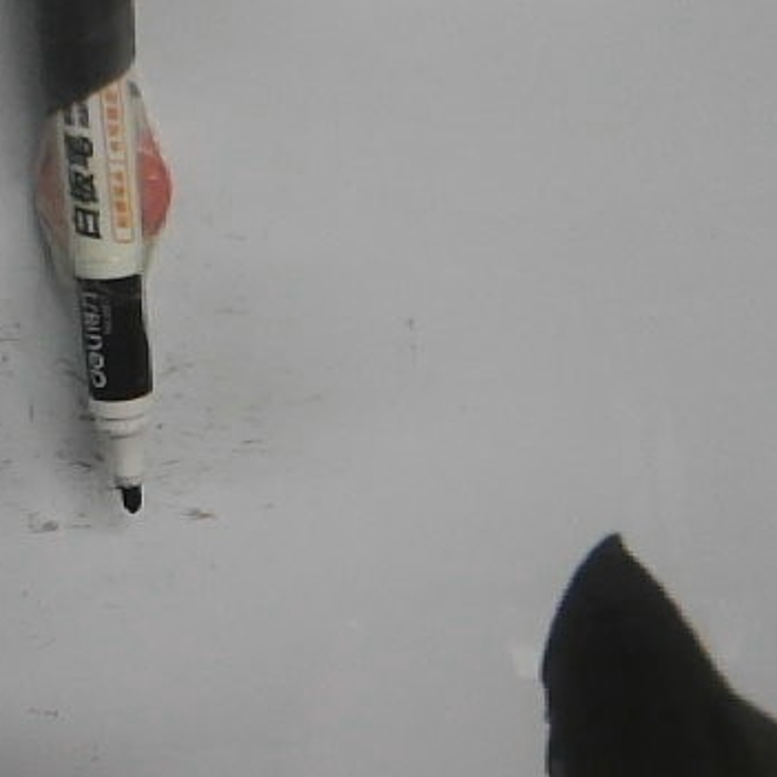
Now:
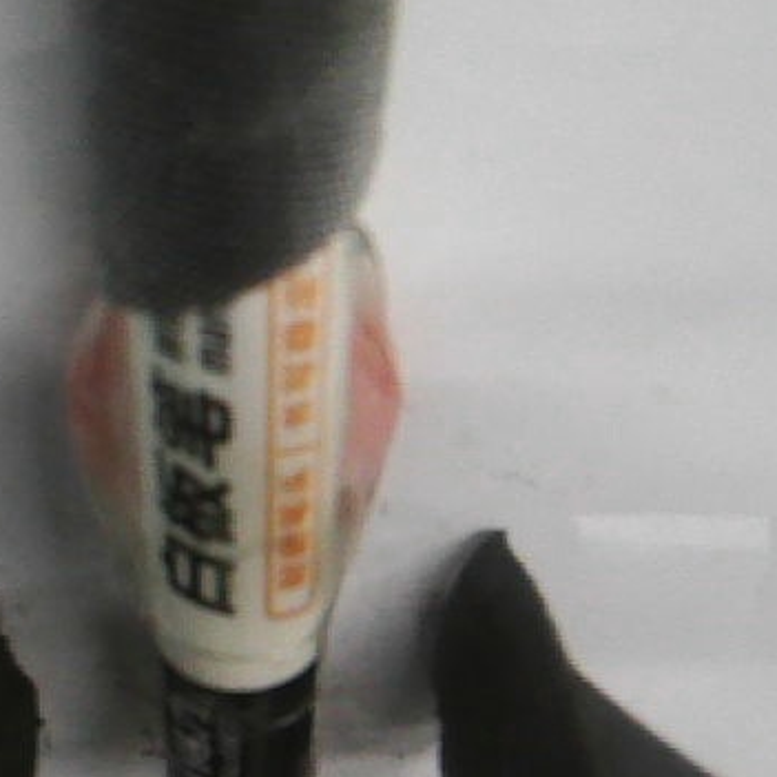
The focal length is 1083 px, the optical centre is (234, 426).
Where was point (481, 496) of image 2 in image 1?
[218, 245]
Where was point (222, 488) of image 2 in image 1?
[91, 176]
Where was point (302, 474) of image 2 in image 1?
[120, 173]
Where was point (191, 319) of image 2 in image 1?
[74, 107]
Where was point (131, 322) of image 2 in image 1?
[55, 119]
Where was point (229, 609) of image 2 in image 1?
[99, 236]
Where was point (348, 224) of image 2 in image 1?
[126, 76]
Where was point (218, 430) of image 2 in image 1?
[87, 151]
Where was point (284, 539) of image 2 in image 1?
[117, 202]
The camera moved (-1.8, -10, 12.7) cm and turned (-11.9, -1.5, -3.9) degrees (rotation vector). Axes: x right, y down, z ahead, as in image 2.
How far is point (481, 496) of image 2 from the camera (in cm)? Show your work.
Match in image 1: (218, 245)
Lens distortion: small
With the camera's turn undone = (218, 245) rotated by (11.9, 1.5, 3.9) degrees = (267, 2)
Shift in y = 2 - 496 = -494 px
Pixels from centre = 2 - 426 = -424 px
Depth = (focal length · move down - pixels from centre · move ahead) / shift = (1083 · (-10) - (-424) · 12.7) / (-494) = (-10830 - (-5384.8)) / (-494) = -5445.2 / (-494) = 11.0 cm
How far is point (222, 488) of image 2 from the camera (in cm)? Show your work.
Match in image 1: (91, 176)
Lens distortion: small
With the camera's turn undone = (91, 176) rotated by (11.9, 1.5, 3.9) degrees = (137, -85)
Shift in y = -85 - 488 = -573 px
Pixels from centre = -85 - 426 = -511 px
Depth = (focal length · move down - pixels from centre · move ahead) / shift = (1083 · (-10) - (-511) · 12.7) / (-573) = (-10830 - (-6489.7)) / (-573) = -4340.3 / (-573) = 7.6 cm
